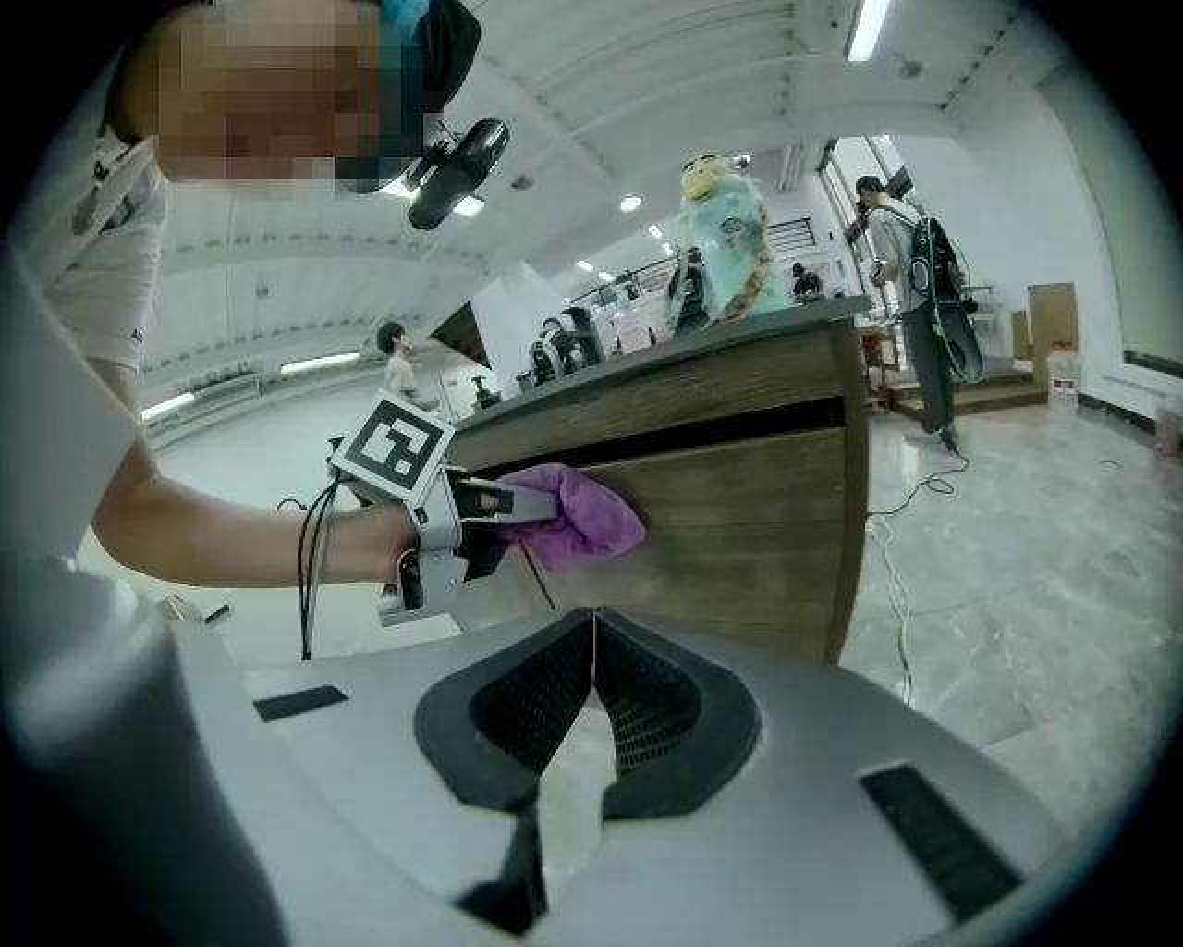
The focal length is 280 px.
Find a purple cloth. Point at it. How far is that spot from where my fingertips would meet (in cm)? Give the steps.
Where the fingertips would meet: at (575, 607), depth ≈ 10.7 cm
Purple cloth: at (597, 524), depth ≈ 27.2 cm
Forward = object depth − fingertip depth = 27.2 − 10.7 = 16.5 cm
Right of the fingertips ≈ 1.2 cm
Down from the fingertips ≈ -0.5 cm
Distance = √(forward² + right² + down²) = √(16.5² + 1.2² + (-0.5)²) = 16.6 cm
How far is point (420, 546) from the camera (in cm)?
17.0
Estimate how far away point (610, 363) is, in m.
0.22
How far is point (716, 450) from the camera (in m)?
0.21
